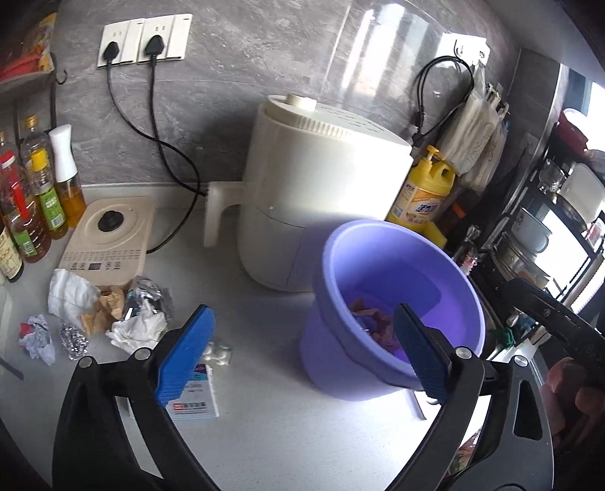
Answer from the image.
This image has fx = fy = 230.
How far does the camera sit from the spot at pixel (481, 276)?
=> About 49.8 cm
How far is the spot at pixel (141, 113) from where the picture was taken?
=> About 29.2 cm
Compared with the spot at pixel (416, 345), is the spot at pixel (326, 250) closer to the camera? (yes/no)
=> No
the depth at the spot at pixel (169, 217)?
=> About 40.4 cm
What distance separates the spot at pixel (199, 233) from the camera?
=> About 39.6 cm
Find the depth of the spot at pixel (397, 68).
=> About 34.6 cm
